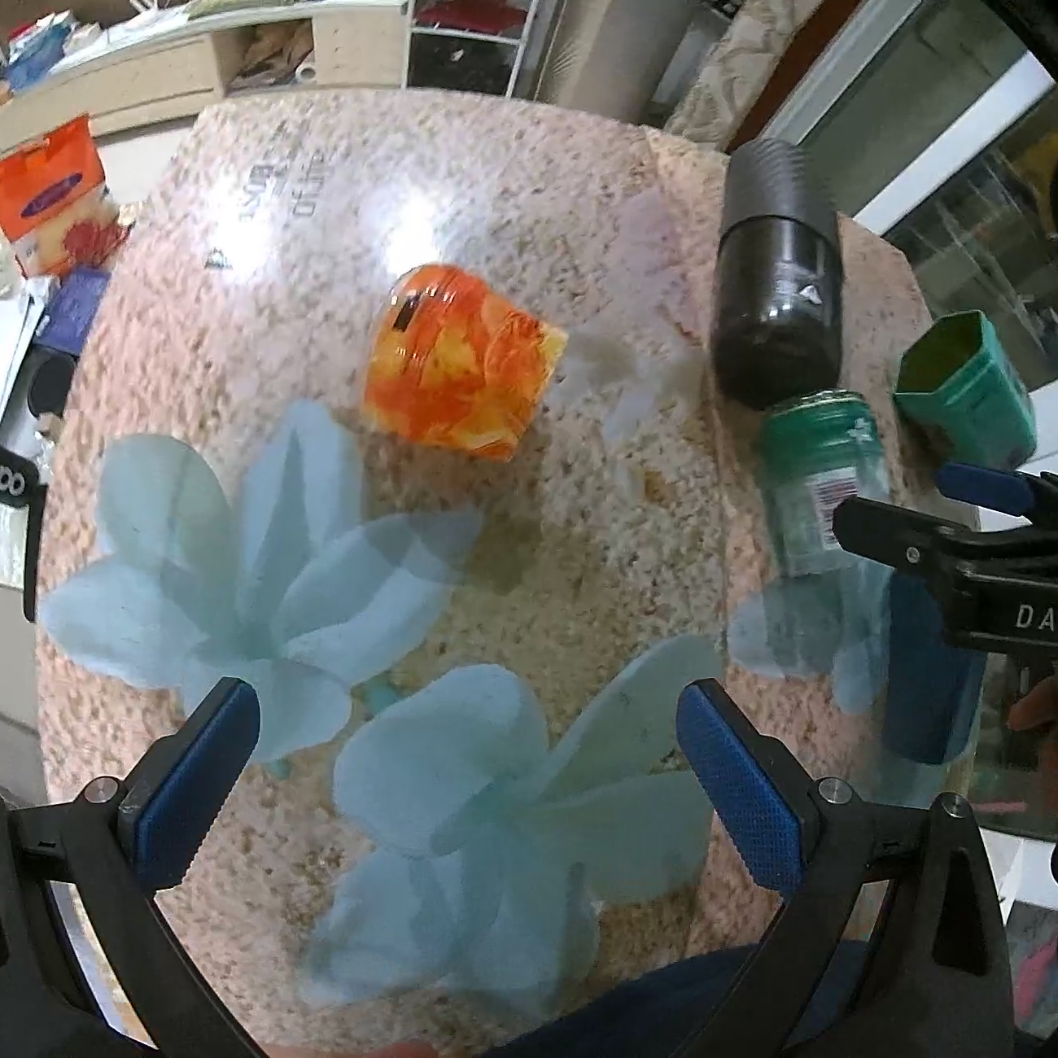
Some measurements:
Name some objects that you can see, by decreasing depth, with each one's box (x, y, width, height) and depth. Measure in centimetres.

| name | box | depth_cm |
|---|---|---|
| green lidded jar | [758, 390, 132, 187] | 17.4 |
| black bottle | [712, 139, 130, 270] | 17.0 |
| orange snack bag | [363, 264, 204, 197] | 14.2 |

